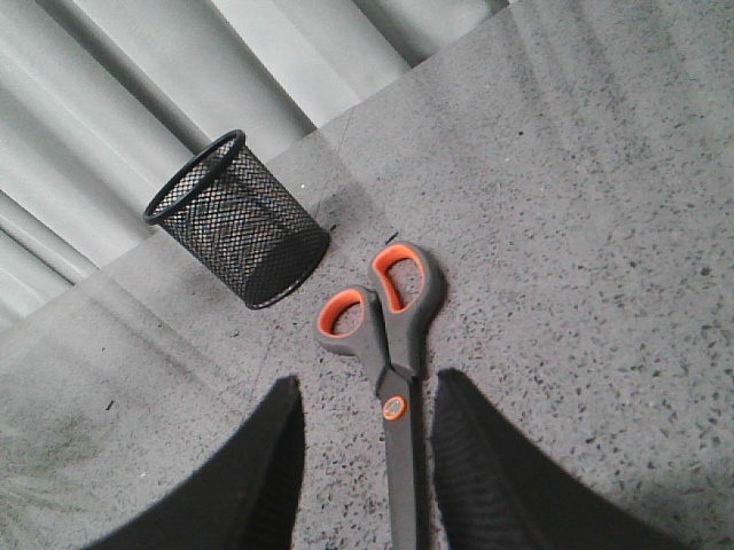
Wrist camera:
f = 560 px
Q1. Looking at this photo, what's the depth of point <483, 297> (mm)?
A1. Looks like 262 mm.

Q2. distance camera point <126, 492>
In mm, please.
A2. Its depth is about 336 mm.

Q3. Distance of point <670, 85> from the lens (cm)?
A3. 28.9 cm from the camera.

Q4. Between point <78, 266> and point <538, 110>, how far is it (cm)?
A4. 73.5 cm

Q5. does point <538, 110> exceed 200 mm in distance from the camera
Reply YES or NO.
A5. YES

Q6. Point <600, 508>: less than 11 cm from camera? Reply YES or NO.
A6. YES

